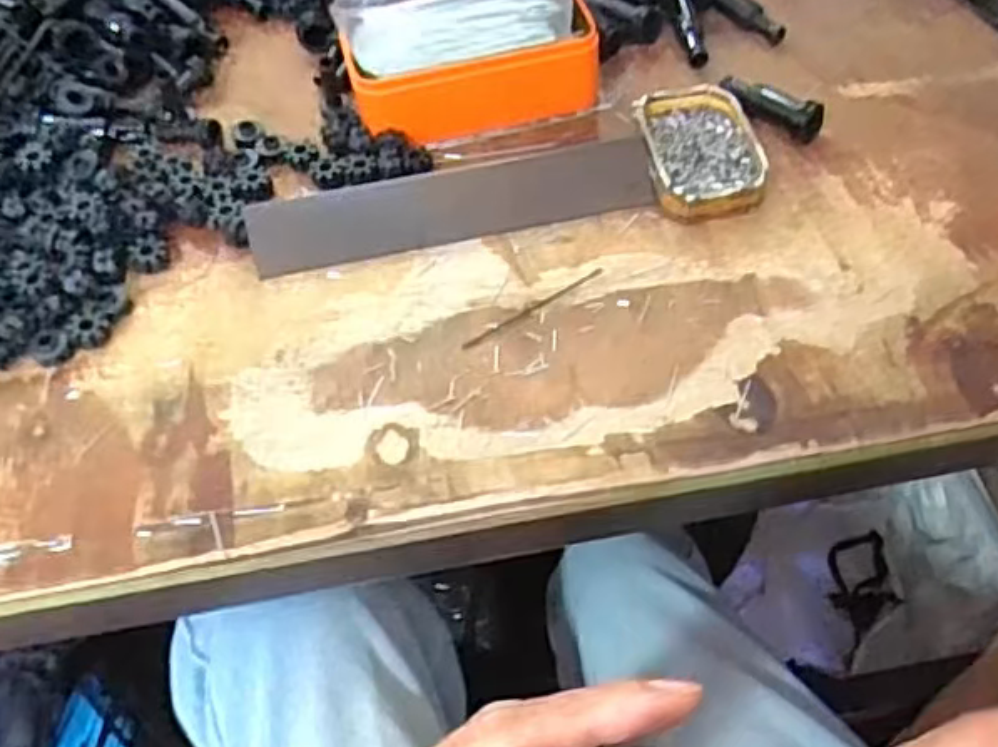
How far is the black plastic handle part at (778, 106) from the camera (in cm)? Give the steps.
Endpoints: (719, 85), (823, 121)
Physical size ≈ 6.6 cm
Size in pixels = √((823 − 719)² + (121 − 85)²) = 110 px
Focal length ≈ 930 px
Distance = focal length × physical size ÷ size in pixels = 930 × 6.6 ÷ 110 = 55.8 cm
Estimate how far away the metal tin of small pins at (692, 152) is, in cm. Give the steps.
Endpoints: (688, 88), (722, 216)
Physical size ≈ 7.5 cm
Size in pixels = √((722 − 688)² + (216 − 88)²) = 132 px
Distance = focal length × physical size ÷ size in pixels = 930 × 7.5 ÷ 132 = 52.8 cm
